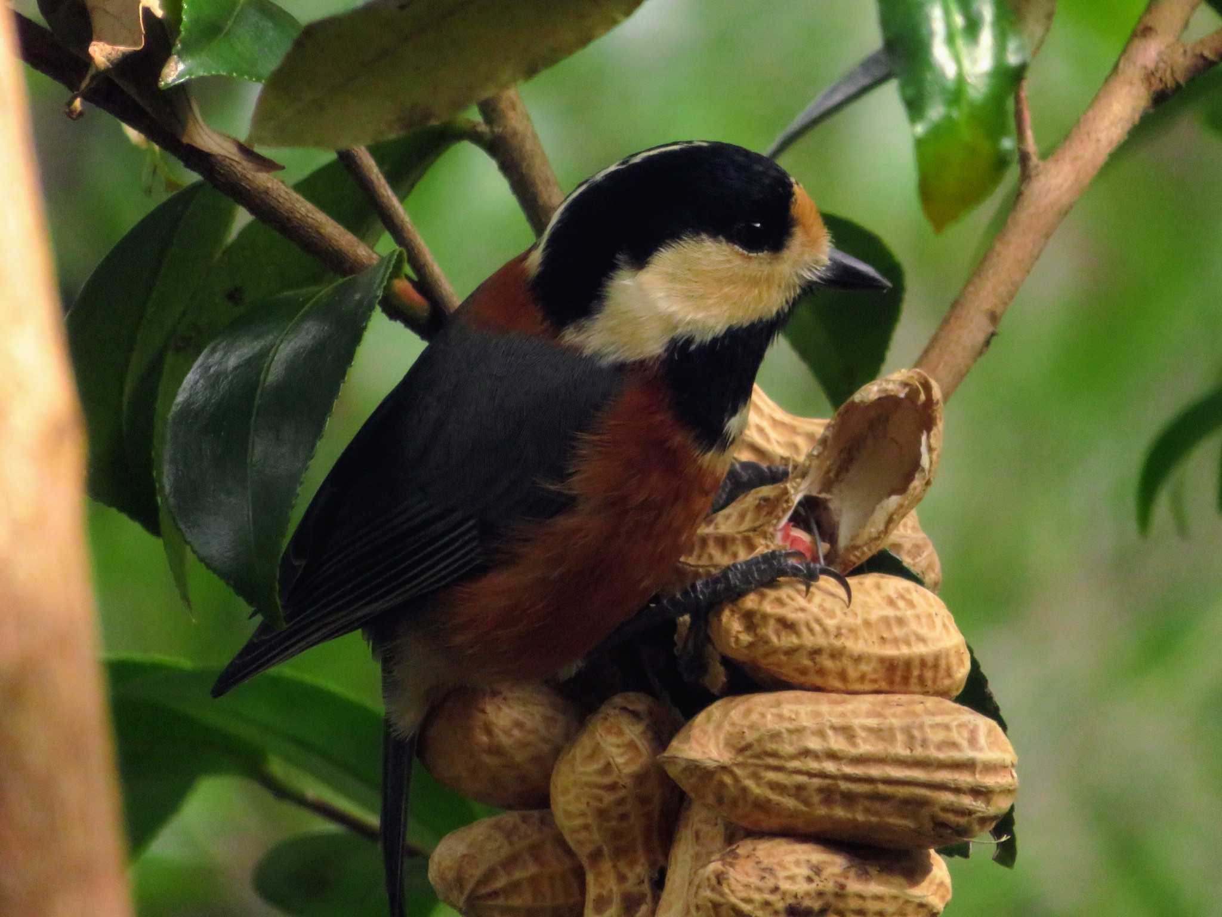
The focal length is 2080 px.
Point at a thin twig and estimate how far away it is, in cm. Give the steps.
Position in the image: (225, 175)
Opposite edges: (16, 21), (434, 318)
Apparent size = √((434 - 16)² + (318 - 21)²) = 513 px
True size ≈ 6.3 cm
Depth = focal length · true size / apparent size = 2080 · 6.3 / 513 = 25.5 cm
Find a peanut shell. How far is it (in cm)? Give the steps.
Position in the image: (847, 767)
Opposite edges: (664, 754), (1015, 779)
Apparent size = √((1015 - 664)² + (779 - 754)²) = 352 px
True size ≈ 3.8 cm
Depth = focal length · true size / apparent size = 2080 · 3.8 / 352 = 22.5 cm
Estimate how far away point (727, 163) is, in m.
0.277
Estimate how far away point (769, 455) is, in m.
0.291
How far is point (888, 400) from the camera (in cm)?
24.6
